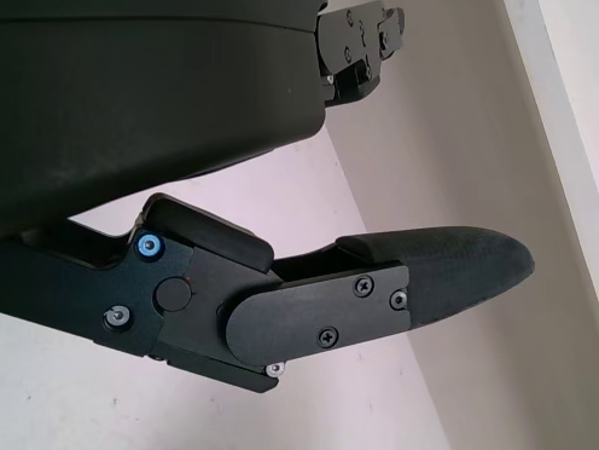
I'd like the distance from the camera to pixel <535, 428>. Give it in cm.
56.9 cm
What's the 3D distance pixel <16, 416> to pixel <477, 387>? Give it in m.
0.538 m
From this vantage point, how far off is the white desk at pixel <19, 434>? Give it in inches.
6.9 in
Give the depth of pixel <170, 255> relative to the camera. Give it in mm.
76 mm
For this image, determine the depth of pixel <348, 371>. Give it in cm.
41.6 cm
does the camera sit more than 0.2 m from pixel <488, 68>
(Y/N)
Y
